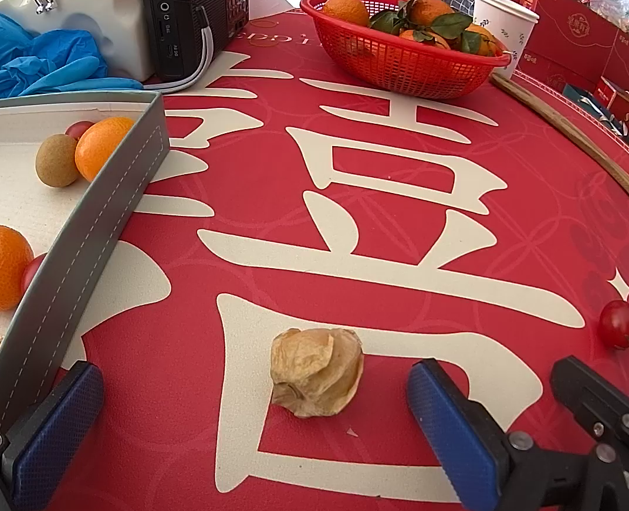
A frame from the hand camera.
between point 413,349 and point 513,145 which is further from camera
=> point 513,145
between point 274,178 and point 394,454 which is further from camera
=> point 274,178
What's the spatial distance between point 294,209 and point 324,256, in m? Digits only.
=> 0.028
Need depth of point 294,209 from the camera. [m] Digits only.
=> 0.161
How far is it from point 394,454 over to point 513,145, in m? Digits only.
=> 0.224
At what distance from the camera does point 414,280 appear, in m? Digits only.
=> 0.145
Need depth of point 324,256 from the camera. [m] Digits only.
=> 0.148
